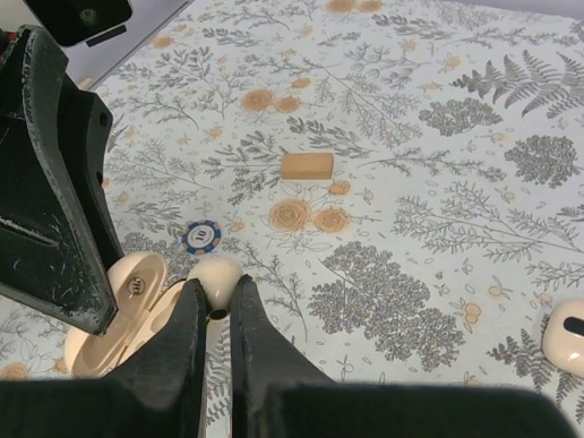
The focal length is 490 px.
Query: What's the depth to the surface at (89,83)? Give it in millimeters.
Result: The surface at (89,83) sits about 701 mm away.
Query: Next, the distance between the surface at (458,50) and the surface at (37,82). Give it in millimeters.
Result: 510 mm or so.
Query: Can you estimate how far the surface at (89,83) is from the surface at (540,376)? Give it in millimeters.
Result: Estimated: 660 mm.
